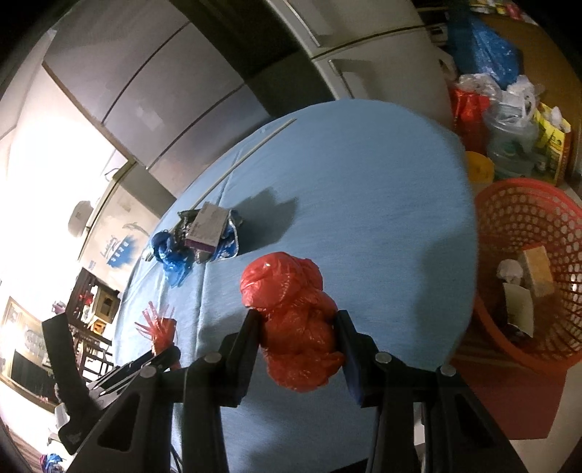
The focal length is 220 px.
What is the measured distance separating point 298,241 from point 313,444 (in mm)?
204

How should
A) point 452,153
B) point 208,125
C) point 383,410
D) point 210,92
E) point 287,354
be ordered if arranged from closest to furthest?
point 383,410, point 287,354, point 452,153, point 210,92, point 208,125

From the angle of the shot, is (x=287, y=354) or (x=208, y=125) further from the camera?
(x=208, y=125)

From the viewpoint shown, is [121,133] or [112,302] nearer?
[121,133]

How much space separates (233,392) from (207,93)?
0.875 metres

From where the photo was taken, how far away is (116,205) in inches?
37.61

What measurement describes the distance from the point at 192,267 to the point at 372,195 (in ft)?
1.009

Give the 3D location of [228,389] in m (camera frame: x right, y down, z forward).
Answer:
(-0.022, 0.045, 0.064)

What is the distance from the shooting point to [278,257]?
12.0 cm

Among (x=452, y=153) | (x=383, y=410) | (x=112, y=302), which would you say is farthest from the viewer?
(x=112, y=302)

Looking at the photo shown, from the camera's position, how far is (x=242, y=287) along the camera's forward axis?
0.121 metres

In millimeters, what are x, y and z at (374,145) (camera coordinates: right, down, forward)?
(115, -159, 282)

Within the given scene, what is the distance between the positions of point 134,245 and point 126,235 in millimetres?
92

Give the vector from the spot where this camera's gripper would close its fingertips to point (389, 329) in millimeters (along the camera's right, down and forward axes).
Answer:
(69, 18, 20)

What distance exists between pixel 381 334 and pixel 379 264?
0.061 m

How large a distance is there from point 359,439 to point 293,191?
0.308 metres

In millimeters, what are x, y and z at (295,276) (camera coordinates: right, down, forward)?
(0, 11, 112)

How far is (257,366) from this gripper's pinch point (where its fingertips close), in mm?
98

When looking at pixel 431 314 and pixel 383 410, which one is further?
pixel 431 314

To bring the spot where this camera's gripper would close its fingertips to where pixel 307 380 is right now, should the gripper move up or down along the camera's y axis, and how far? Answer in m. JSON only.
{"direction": "down", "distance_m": 0.019}

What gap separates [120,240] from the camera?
1.153 m

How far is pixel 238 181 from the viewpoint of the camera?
46.9 cm

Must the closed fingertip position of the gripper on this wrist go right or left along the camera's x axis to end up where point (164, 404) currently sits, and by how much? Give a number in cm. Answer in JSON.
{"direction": "left", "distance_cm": 4.7}

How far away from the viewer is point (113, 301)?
2.754 meters

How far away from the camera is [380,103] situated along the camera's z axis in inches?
14.02

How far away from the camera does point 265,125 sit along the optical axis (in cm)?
66.8

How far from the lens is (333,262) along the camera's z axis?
0.694 ft
